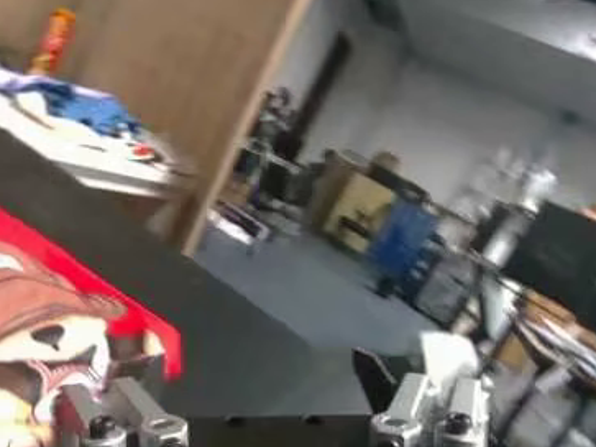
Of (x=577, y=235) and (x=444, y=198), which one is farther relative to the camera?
(x=444, y=198)

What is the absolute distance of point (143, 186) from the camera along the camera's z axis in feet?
3.517

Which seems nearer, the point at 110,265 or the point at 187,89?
the point at 110,265

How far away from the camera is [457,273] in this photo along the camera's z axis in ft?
19.904

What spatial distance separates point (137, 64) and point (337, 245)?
480.8 cm

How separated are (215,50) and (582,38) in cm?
443.4

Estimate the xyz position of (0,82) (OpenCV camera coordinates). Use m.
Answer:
(-0.540, -0.256, 0.931)

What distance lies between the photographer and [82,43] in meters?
1.551

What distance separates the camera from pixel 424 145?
6.128m

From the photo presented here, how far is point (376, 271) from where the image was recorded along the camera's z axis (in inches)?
243.98

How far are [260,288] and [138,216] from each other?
2.468 m

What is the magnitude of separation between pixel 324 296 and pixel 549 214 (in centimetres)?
243.7

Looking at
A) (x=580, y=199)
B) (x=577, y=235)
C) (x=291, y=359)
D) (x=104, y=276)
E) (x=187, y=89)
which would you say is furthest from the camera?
(x=580, y=199)

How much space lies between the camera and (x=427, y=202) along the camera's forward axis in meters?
6.093

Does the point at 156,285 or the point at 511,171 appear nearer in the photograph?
the point at 156,285

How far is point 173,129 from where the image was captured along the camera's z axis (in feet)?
5.123

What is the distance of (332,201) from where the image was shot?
6166mm

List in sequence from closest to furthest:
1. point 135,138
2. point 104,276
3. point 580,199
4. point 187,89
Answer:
1. point 104,276
2. point 135,138
3. point 187,89
4. point 580,199

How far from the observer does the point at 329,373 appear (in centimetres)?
51.4

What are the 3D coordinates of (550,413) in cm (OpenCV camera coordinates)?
(173.7, 131.6, 390.9)

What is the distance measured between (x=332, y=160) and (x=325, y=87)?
81.5 centimetres

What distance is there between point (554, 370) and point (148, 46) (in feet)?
5.449

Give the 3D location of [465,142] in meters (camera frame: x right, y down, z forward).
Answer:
(1.778, -0.869, 6.075)
